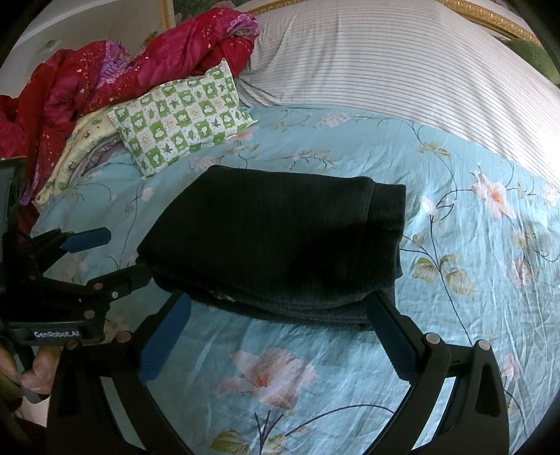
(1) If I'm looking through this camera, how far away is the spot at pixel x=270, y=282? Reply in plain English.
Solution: The depth of the spot at pixel x=270, y=282 is 139 mm.
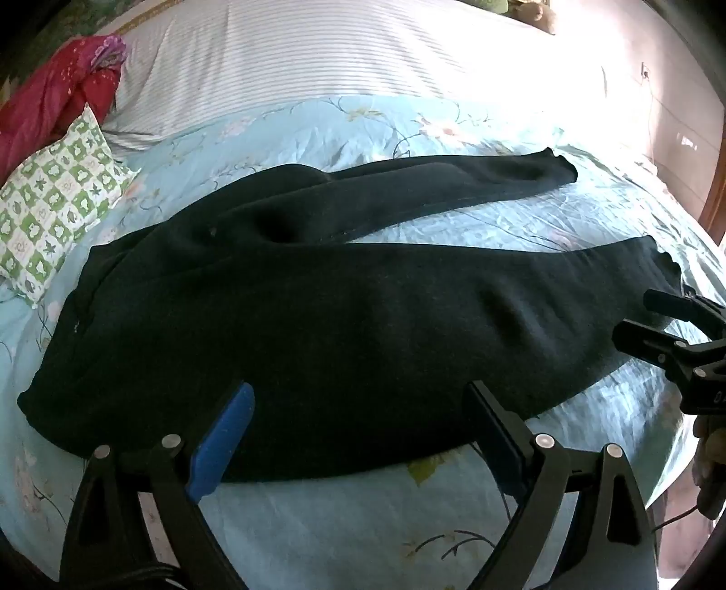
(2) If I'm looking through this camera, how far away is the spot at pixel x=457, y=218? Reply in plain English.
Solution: The depth of the spot at pixel x=457, y=218 is 262 mm.
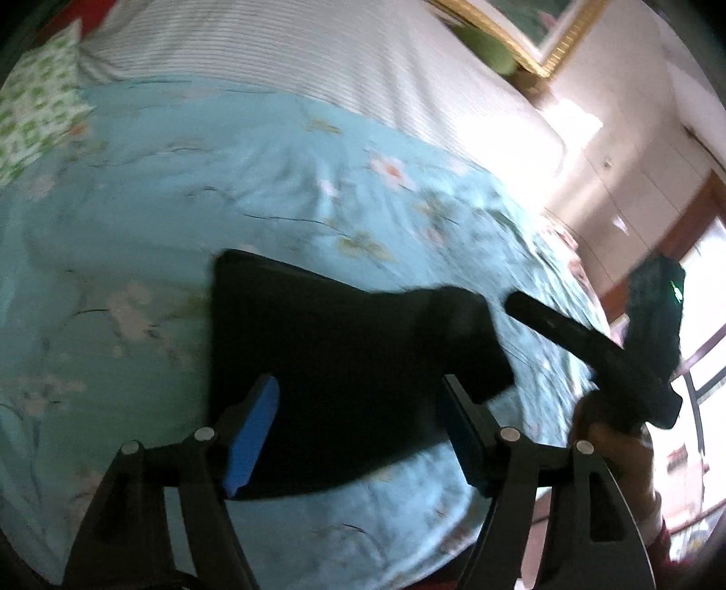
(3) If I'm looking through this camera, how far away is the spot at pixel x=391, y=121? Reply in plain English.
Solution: The depth of the spot at pixel x=391, y=121 is 551 mm.
